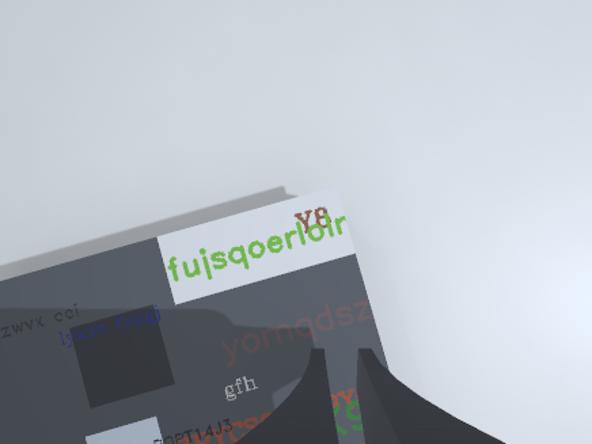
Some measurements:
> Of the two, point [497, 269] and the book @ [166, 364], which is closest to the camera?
The book @ [166, 364] is the nearer one.
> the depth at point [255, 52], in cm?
Roughly 15.8 centimeters from the viewpoint.
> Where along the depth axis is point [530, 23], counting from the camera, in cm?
15.5 centimeters, roughly.
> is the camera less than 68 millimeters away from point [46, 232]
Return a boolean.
false
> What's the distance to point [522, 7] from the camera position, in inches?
Its depth is about 6.1 inches.
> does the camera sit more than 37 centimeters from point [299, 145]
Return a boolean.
false
